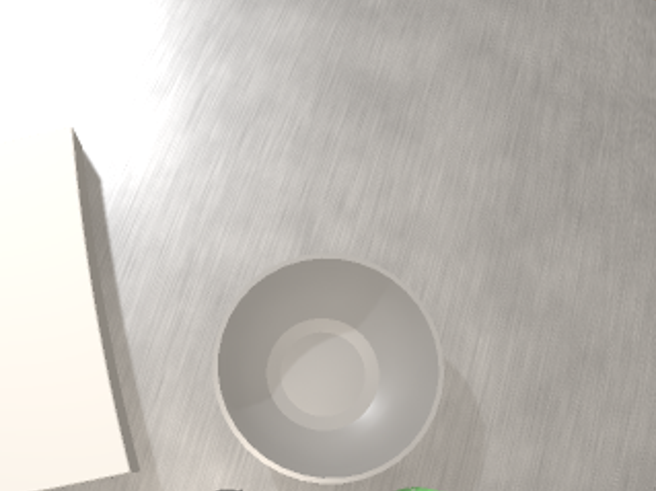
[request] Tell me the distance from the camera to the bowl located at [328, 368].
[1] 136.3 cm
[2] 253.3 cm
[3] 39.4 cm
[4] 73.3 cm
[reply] [3]
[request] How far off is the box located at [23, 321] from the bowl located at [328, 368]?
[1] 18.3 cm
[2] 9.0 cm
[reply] [1]
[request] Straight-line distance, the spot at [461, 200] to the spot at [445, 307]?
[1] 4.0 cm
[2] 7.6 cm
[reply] [2]
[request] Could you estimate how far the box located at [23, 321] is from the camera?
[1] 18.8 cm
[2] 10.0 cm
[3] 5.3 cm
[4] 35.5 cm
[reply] [4]
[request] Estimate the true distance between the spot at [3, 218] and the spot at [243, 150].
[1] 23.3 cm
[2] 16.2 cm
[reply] [2]
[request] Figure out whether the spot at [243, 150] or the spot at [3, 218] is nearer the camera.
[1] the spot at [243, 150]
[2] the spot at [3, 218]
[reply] [2]
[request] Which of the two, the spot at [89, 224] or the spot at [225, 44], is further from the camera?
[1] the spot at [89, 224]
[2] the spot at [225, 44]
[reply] [2]
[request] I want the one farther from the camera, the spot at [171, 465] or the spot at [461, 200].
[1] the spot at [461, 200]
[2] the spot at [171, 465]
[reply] [1]
